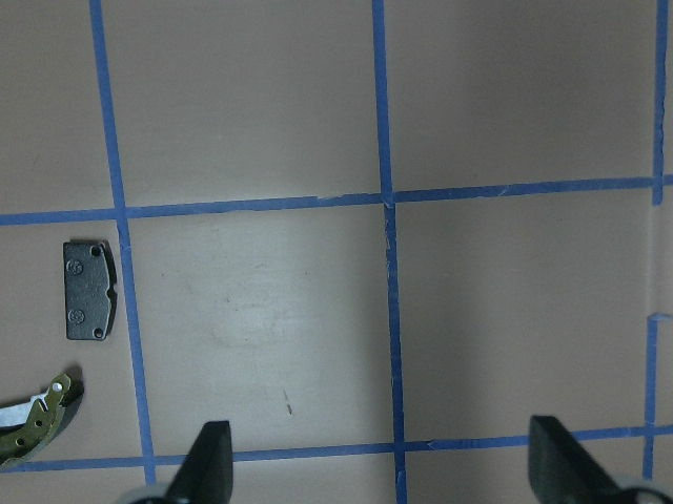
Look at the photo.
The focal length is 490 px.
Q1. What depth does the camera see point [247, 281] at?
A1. 44.5 cm

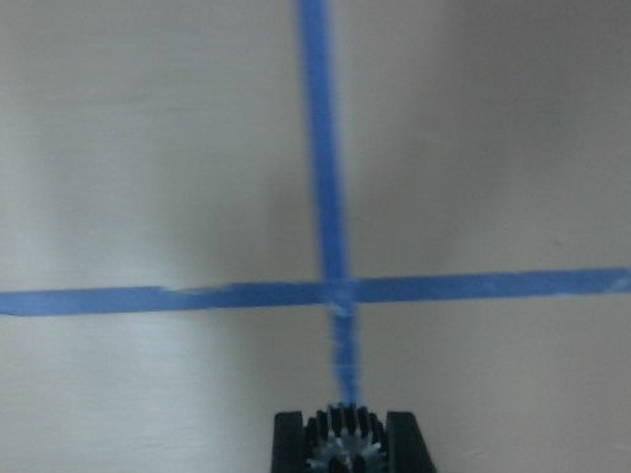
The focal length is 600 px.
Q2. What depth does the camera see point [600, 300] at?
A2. 22.6 cm

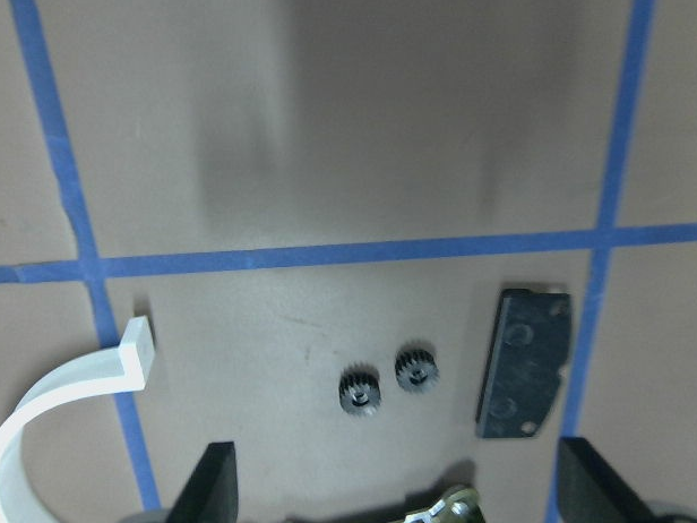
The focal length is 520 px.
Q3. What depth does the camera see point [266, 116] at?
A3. 22.0 cm

